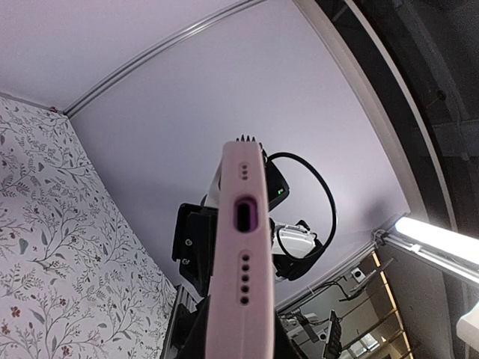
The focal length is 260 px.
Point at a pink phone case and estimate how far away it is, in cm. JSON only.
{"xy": [240, 329], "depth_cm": 4.6}
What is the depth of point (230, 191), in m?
0.068
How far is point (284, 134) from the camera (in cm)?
84.6
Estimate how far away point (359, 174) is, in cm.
87.8
